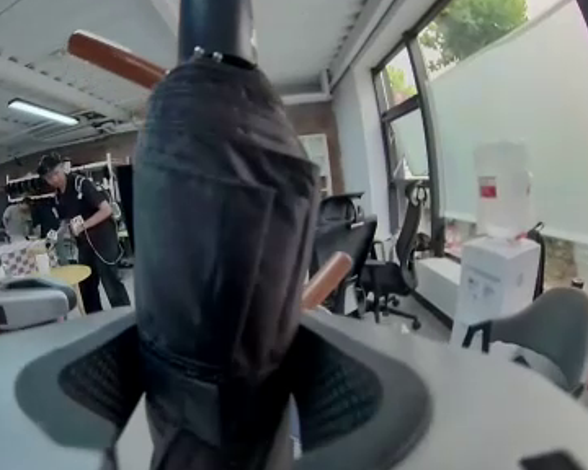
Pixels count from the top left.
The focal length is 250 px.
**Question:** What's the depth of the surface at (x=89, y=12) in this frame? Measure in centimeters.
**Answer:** 104.7 cm, roughly.

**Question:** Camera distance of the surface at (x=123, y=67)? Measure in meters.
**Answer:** That's 0.096 m.

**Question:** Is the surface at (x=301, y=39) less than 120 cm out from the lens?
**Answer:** no

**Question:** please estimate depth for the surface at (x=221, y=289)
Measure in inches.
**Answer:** I'd say 2.5 in.

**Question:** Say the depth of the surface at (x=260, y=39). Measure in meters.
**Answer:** Depth: 2.292 m.

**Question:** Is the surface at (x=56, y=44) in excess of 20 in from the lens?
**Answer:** yes

